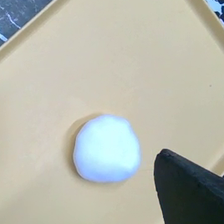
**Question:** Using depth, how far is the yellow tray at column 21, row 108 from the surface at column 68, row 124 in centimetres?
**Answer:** 4.3

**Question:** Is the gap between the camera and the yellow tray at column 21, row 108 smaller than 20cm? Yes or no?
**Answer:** no

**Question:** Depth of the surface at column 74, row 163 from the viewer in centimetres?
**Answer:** 30.2

